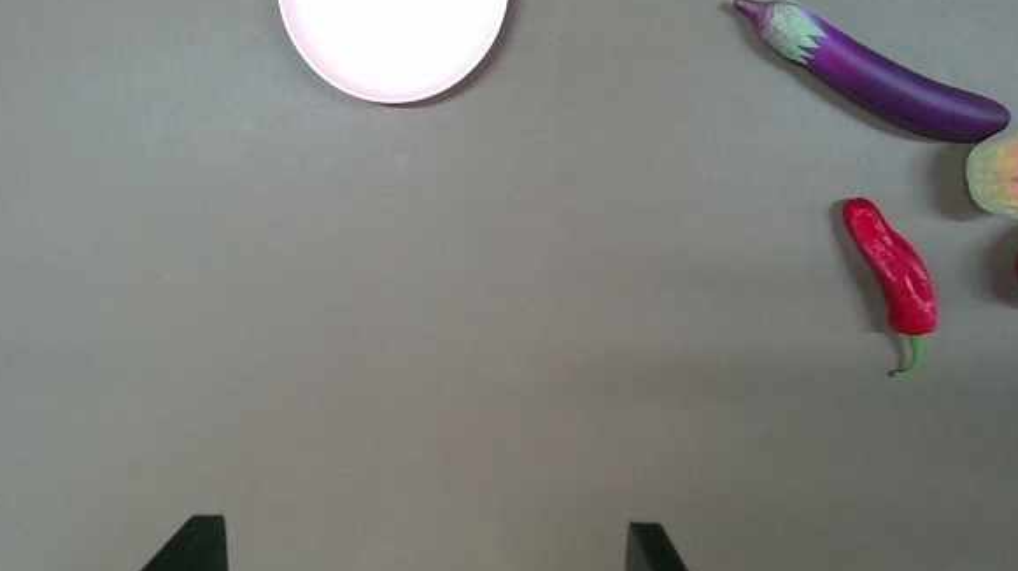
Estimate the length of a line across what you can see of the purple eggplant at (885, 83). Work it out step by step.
Real size ~ 23.1 cm
Edge pixels: (743, 13), (991, 136)
Apparent size = sqrt((991 - 743)**2 + (136 - 13)**2) = 277 px
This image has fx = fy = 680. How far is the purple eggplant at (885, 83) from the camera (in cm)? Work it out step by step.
Depth = focal length * real size / apparent size = 680 * 23.1 / 277 = 56.7 cm
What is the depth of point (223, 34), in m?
0.608
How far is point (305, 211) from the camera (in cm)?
63.4
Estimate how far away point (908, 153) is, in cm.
59.5
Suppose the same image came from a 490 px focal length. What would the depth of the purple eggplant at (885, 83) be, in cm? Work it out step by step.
Depth = focal length * real size / apparent size = 490 * 23.1 / 277 = 40.9 cm
